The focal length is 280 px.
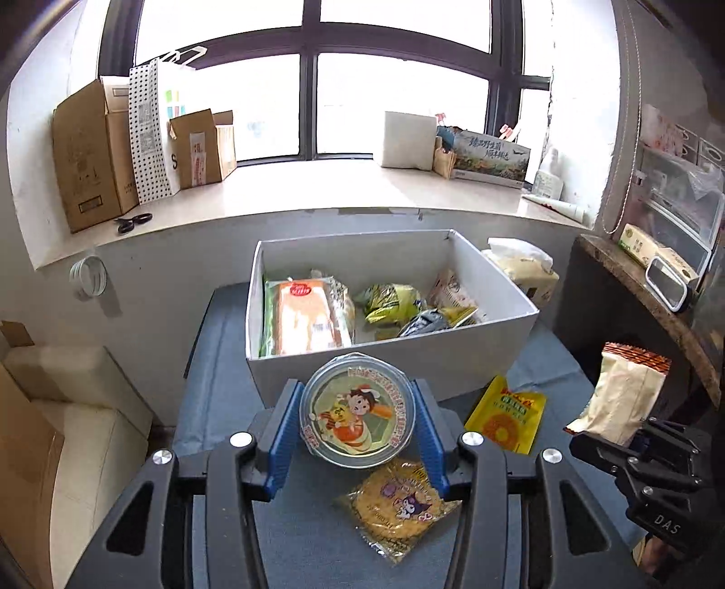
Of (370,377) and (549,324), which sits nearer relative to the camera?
(370,377)

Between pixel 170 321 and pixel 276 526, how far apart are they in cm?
47.9

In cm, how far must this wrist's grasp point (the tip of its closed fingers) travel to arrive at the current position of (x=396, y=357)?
10.1

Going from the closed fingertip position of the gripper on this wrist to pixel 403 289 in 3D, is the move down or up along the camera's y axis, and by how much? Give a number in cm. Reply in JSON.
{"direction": "up", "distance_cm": 6.7}

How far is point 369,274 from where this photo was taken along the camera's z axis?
16.06 inches

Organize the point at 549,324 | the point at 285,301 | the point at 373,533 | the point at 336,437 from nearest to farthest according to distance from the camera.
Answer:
1. the point at 336,437
2. the point at 373,533
3. the point at 285,301
4. the point at 549,324

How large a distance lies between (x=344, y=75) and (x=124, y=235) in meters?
0.825

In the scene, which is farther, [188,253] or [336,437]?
[188,253]

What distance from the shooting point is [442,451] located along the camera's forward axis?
0.074m

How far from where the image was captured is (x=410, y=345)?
222 mm

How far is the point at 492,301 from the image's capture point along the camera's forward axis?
0.331m

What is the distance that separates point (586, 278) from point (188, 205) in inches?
42.75

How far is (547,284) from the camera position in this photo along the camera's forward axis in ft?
1.353

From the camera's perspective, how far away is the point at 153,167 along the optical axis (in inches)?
19.35

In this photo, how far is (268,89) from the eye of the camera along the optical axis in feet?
2.186

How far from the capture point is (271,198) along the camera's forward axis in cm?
47.0

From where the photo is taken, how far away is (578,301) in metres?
0.708

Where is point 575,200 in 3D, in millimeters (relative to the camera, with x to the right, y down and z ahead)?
(634, -332, 575)

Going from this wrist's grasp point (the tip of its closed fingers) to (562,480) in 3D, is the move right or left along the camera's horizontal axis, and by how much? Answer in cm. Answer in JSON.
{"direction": "right", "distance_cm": 5.9}

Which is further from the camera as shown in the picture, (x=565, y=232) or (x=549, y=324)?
(x=549, y=324)

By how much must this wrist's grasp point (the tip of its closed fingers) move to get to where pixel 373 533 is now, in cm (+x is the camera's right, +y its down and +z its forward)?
(1.3, 15.4, 5.5)

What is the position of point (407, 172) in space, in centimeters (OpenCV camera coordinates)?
(13.8, -39.6, 70.2)

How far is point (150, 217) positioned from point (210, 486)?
0.580 m

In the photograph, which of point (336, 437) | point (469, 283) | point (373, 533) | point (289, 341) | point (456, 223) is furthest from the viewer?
point (456, 223)

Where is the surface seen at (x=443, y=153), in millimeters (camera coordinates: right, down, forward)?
(240, -450, 663)

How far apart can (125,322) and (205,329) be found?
30.3 centimetres

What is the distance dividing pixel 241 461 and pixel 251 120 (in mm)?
1014
